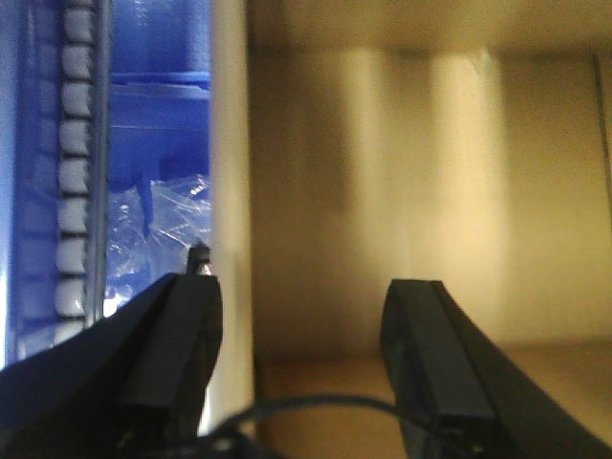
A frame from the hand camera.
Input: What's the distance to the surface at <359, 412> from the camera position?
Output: I'd estimate 27.3 centimetres.
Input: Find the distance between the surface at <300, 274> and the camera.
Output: I'd say 35.8 centimetres.
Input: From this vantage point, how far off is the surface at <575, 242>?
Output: It's roughly 37.9 centimetres from the lens.
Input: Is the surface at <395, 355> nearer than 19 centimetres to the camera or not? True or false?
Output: True.
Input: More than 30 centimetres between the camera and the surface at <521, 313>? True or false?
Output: True.
